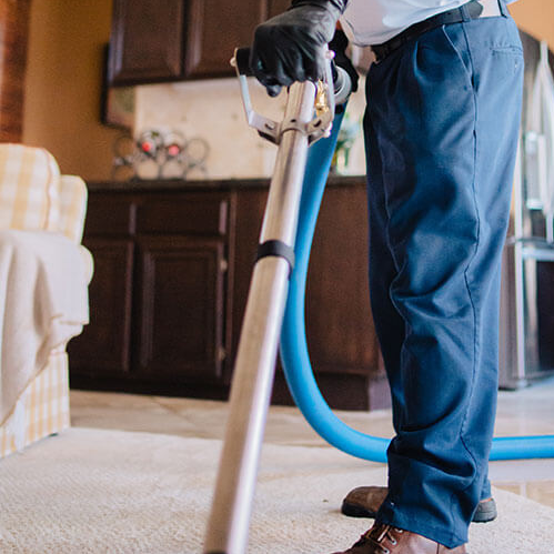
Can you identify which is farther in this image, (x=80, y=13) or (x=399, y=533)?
(x=80, y=13)

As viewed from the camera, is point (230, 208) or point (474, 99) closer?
point (474, 99)

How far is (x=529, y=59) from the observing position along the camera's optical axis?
143 inches

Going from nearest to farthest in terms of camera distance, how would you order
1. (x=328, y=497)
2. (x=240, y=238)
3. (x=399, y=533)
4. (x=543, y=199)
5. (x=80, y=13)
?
1. (x=399, y=533)
2. (x=328, y=497)
3. (x=240, y=238)
4. (x=543, y=199)
5. (x=80, y=13)

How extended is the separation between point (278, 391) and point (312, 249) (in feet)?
2.07

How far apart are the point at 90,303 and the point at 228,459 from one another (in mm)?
2874

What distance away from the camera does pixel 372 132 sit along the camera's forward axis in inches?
47.0

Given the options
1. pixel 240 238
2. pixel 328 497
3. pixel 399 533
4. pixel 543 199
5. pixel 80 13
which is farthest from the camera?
pixel 80 13

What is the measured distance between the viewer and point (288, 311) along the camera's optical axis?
1.41 meters

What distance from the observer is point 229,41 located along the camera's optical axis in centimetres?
372

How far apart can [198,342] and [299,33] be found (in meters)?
2.44

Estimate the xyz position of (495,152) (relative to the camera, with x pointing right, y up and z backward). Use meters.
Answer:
(0.33, 0.19, -1.07)

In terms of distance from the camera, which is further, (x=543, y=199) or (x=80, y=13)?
(x=80, y=13)

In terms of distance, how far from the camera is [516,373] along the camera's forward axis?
11.4ft

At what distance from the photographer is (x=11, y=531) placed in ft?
3.91

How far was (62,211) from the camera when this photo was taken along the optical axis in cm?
210

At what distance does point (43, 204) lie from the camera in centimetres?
200

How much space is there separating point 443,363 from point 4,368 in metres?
1.09

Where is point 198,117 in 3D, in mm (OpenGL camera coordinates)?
(-460, 934, -4148)

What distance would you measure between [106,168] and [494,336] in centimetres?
550

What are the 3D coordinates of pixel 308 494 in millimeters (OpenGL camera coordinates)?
(65, -456, -1475)

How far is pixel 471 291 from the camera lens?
104 centimetres

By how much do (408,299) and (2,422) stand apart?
3.60 ft
